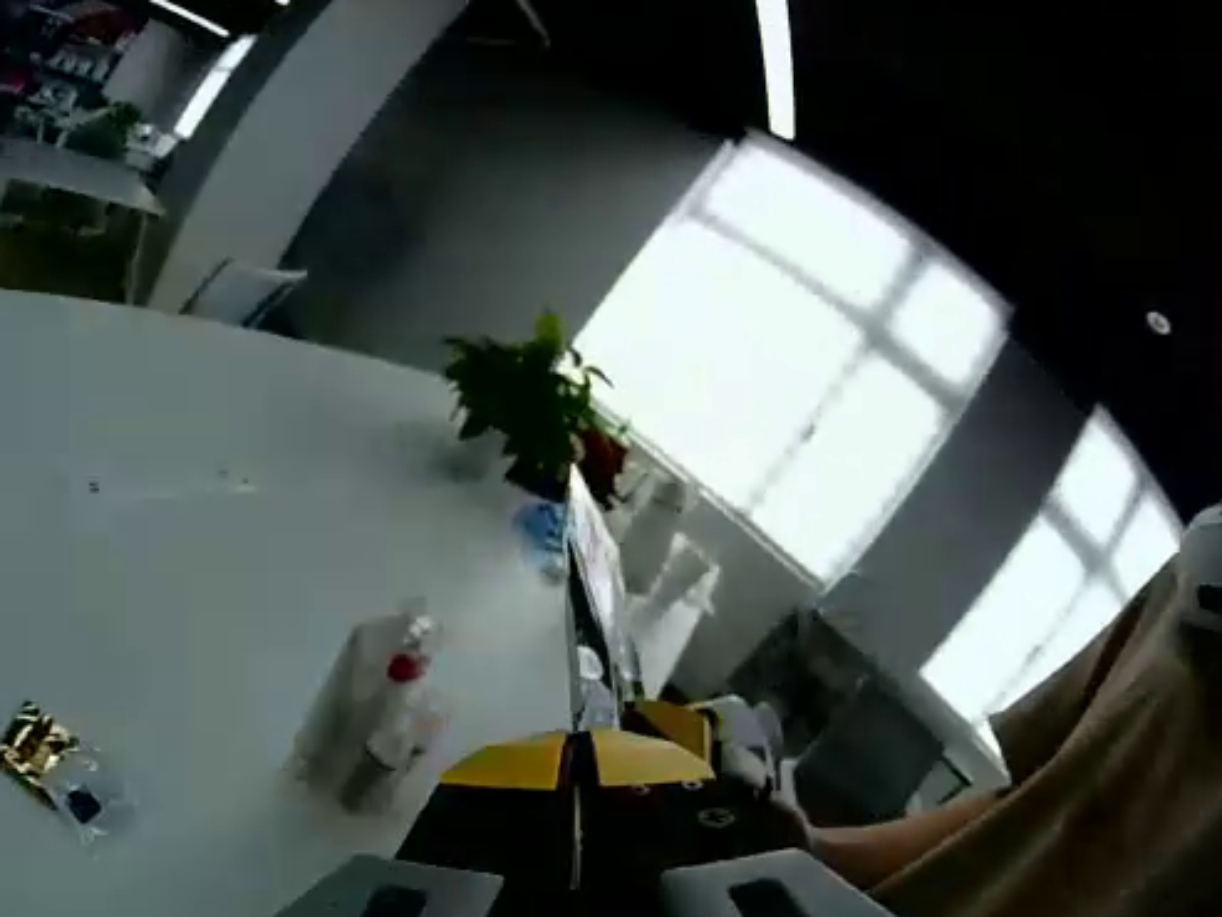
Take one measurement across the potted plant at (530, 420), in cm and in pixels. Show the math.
True size: about 29.2 cm
Endpoints: (463, 438), (592, 404)
Size in pixels = sqrt((592 - 463)^2 + (438 - 404)^2) = 133 px
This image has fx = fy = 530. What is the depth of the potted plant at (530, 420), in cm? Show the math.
Distance = focal length * true size / size in pixels = 530 * 29.2 / 133 = 116.4 cm
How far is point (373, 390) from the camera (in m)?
1.21
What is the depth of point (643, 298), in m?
2.39
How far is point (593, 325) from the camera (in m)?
2.50
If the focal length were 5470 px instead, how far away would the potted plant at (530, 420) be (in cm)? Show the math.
Distance = focal length * true size / size in pixels = 5470 * 29.2 / 133 = 1200.9 cm
